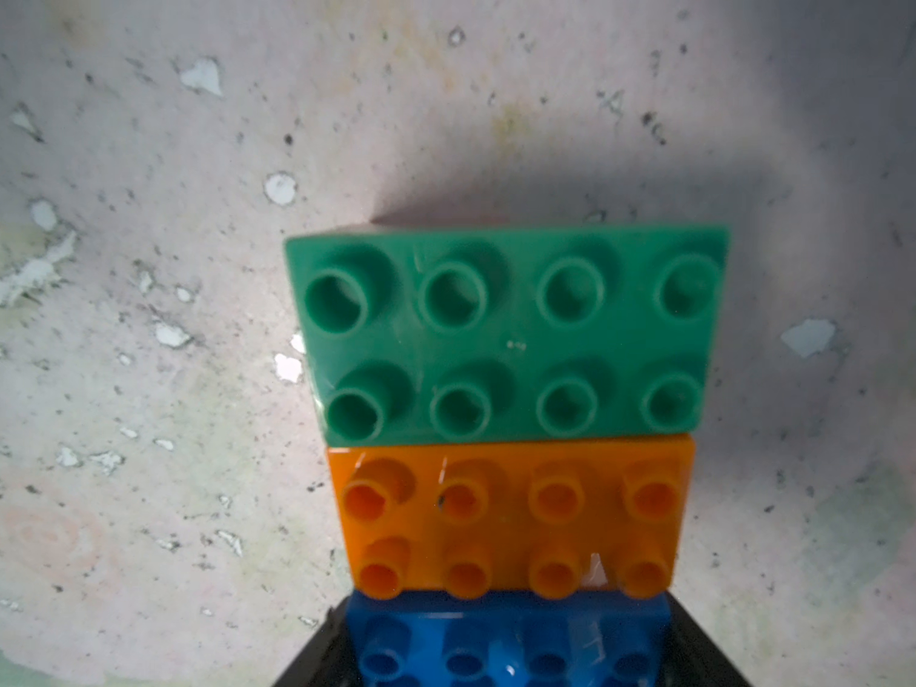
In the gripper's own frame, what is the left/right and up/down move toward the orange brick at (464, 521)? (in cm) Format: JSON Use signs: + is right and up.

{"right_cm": -0.6, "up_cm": 3.6}

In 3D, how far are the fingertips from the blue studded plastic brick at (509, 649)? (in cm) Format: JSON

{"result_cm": 1.2}

